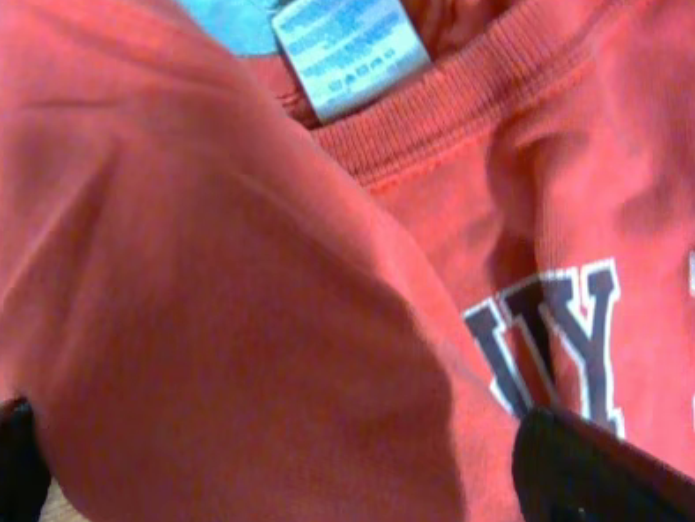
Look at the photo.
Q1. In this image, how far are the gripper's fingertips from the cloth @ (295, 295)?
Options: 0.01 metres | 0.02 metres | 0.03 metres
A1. 0.03 metres

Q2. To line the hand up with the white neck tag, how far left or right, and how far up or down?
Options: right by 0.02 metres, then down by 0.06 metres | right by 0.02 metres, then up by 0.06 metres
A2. right by 0.02 metres, then up by 0.06 metres

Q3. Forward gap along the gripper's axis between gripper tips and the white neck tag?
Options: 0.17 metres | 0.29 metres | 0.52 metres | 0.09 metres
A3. 0.09 metres

